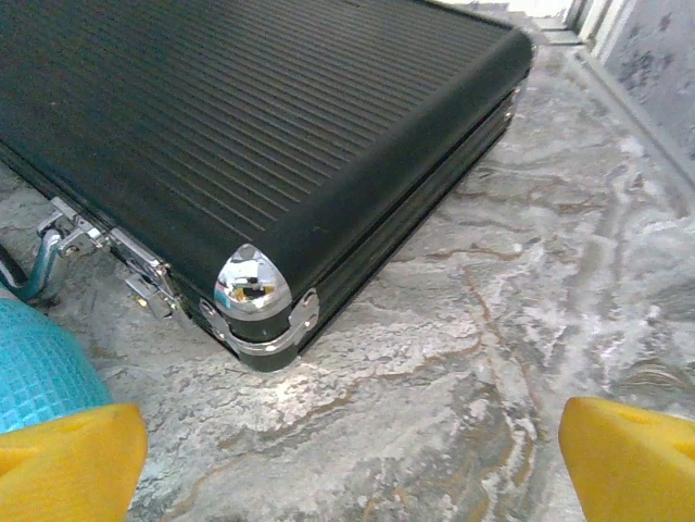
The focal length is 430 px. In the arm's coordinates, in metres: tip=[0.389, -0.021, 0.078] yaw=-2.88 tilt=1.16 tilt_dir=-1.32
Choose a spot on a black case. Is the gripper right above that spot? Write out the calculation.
Black case: pixel (239, 120)
Spot straight below the gripper: (349, 489)
Gap right in the picture ~ -0.039 m
Gap up in the picture ~ 0.106 m
Picture right, in the arm's axes = (cos(yaw), sin(yaw)) = (cos(-2.88), sin(-2.88)) = (-0.966, -0.259)
Picture up, in the arm's axes = (-sin(yaw), cos(yaw)) = (0.259, -0.966)
Move = gap right * picture right + gap up * picture up = -0.039 * (-0.966, -0.259) + 0.106 * (0.259, -0.966) = (0.065, -0.092) m
Goal = tip + move = (0.389, -0.021) + (0.065, -0.092) = (0.454, -0.113) m
Length of the move = sqrt(0.065**2 + (-0.092)**2) = 0.113 m
Lined up (within 0.02 m)? 0.113 >= 0.02, so no
